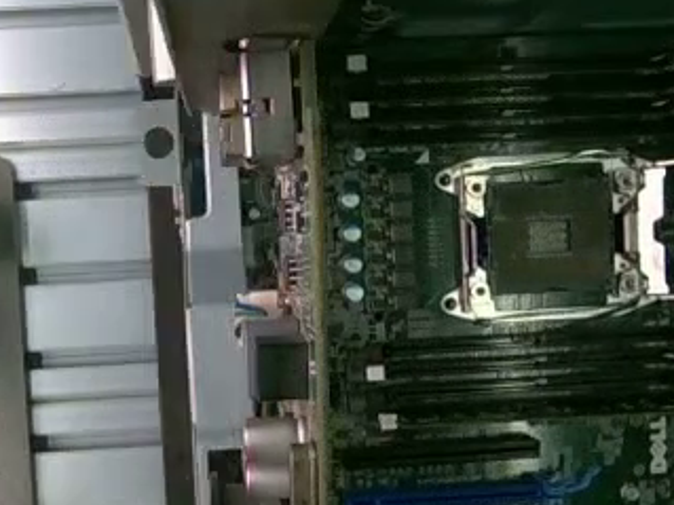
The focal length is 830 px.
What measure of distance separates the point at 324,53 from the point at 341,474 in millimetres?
189

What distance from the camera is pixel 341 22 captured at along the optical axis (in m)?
0.356

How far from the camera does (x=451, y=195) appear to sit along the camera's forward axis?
0.389 m

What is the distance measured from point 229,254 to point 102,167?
172mm

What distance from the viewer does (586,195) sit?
398mm

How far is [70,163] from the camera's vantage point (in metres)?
0.381

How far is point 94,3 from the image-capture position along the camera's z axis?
385 millimetres

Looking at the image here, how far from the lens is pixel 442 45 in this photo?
38.9cm

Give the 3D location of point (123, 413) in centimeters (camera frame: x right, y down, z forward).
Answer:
(-10.1, 7.6, 38.1)

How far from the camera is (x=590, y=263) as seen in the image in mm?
397

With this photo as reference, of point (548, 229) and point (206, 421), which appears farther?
point (548, 229)

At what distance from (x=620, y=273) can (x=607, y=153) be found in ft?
0.180

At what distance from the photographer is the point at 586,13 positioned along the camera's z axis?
1.220ft

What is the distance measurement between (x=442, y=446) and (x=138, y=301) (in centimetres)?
15.6

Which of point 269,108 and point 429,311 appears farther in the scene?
point 429,311

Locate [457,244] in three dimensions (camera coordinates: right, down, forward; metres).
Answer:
(0.053, -0.003, 0.389)

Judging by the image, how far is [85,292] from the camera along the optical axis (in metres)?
0.380

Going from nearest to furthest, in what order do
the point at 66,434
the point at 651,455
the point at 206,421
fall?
the point at 206,421 → the point at 66,434 → the point at 651,455

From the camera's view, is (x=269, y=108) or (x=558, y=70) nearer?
(x=269, y=108)

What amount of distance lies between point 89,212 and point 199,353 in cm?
18.4

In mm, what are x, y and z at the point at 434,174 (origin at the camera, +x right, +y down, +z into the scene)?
(42, -35, 388)

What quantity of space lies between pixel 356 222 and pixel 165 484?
14.7cm

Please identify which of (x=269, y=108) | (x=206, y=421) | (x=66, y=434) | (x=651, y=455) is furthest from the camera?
(x=651, y=455)
